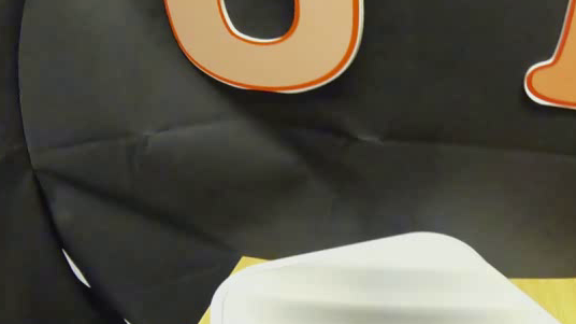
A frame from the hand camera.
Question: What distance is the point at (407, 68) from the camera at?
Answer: 375 mm

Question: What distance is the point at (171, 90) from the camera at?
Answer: 531 mm

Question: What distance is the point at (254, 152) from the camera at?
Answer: 553 mm

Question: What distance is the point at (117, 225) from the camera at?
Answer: 654 mm

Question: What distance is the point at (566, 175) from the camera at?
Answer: 368 mm

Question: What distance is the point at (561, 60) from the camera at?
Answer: 285 mm

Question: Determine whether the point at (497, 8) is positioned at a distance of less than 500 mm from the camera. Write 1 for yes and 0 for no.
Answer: 1

